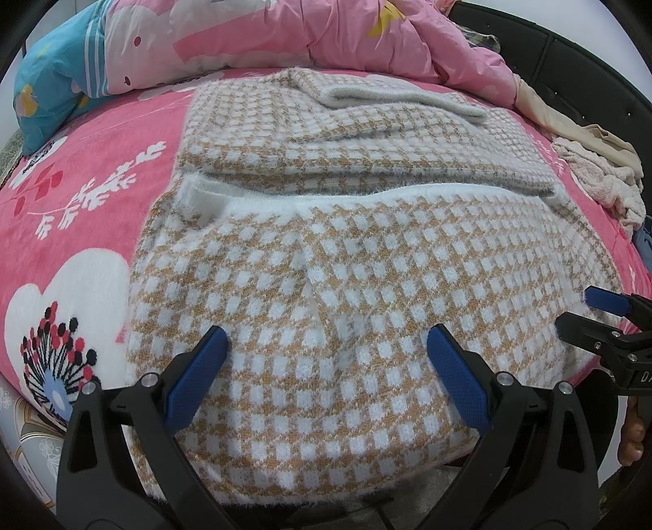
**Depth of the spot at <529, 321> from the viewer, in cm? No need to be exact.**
Roughly 11 centimetres.

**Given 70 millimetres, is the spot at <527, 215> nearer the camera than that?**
No

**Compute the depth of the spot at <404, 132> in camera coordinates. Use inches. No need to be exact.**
Maybe 7 inches.

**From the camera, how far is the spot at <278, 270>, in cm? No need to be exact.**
That's 12 centimetres.

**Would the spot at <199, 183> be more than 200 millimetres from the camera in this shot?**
No

